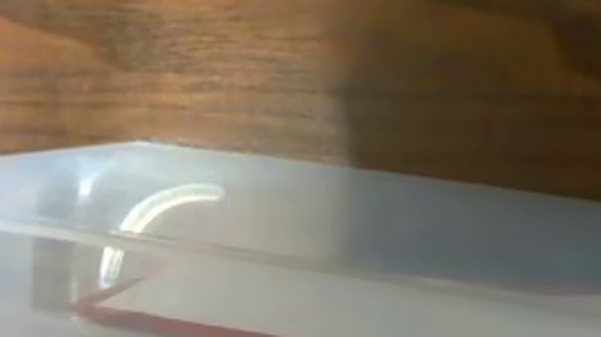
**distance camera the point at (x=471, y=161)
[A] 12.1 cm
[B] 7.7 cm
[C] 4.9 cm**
A

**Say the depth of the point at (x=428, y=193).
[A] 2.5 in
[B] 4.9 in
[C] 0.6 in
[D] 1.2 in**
B

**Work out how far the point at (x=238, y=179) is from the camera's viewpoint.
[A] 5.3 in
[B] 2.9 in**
A

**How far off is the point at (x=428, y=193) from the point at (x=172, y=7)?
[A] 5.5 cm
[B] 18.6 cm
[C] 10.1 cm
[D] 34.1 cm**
A

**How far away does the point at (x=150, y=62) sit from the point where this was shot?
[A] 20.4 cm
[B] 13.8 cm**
B

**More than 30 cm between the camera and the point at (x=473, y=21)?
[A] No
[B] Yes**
A

